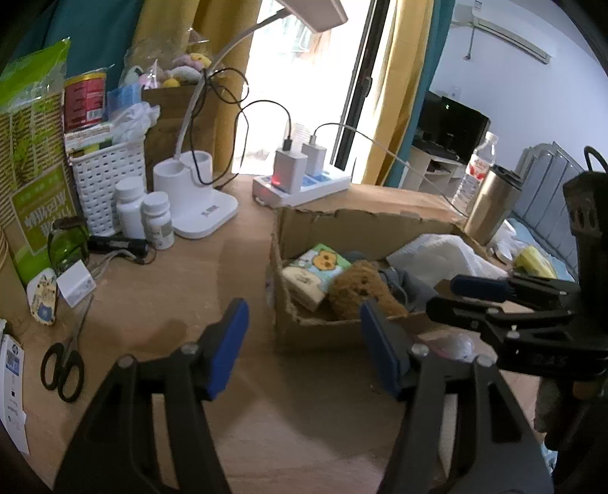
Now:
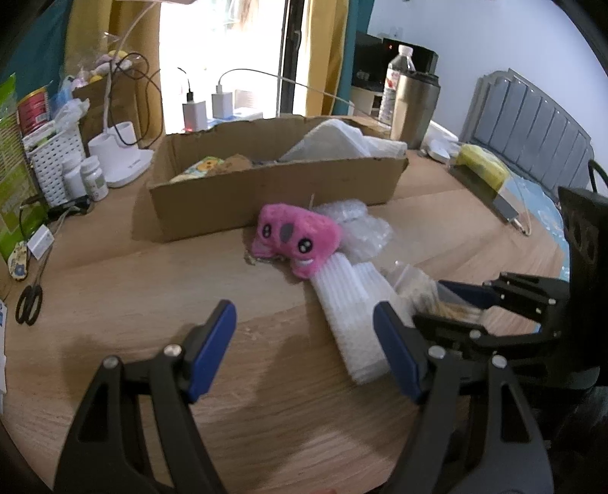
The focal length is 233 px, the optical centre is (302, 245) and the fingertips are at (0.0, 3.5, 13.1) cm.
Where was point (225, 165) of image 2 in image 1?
[359, 278]
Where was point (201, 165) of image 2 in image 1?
[317, 258]
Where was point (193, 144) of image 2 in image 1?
[306, 224]
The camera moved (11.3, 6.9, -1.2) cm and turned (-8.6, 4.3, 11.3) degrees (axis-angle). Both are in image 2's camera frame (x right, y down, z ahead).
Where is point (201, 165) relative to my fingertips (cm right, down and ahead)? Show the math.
In image 1: (317, 258)
Lens distortion: too large to triangulate
Estimated depth ≈ 23.9 cm
Right of the camera ≈ -11.5 cm
Down from the camera ≈ -9.3 cm
From the fingertips = (right, down, depth) - fingertips = (-11.5, -9.3, 23.9) - (0.0, 3.5, 13.1) = (-11.5, -12.8, 10.8) cm
If I closed now, would that point be between the fingertips? no
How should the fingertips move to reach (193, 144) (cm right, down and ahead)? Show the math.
In image 1: (306, 224)
Lens distortion: too large to triangulate
Estimated depth ≈ 24.3 cm
Right of the camera ≈ -13.3 cm
Down from the camera ≈ -12.4 cm
From the fingertips = (right, down, depth) - fingertips = (-13.3, -12.4, 24.3) - (0.0, 3.5, 13.1) = (-13.3, -15.9, 11.2) cm
If I closed now, would that point be between the fingertips? no
